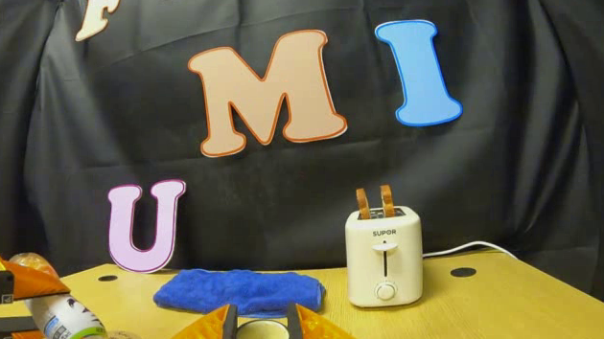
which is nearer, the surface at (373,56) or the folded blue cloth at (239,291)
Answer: The folded blue cloth at (239,291)
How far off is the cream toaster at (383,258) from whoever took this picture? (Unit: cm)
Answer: 44.9 centimeters
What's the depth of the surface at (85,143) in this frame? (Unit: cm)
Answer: 85.4 centimeters
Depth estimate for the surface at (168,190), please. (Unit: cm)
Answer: 80.7 centimeters
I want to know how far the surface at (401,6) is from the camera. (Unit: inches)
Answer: 29.1 inches
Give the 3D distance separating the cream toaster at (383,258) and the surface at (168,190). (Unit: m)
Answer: 0.627 meters
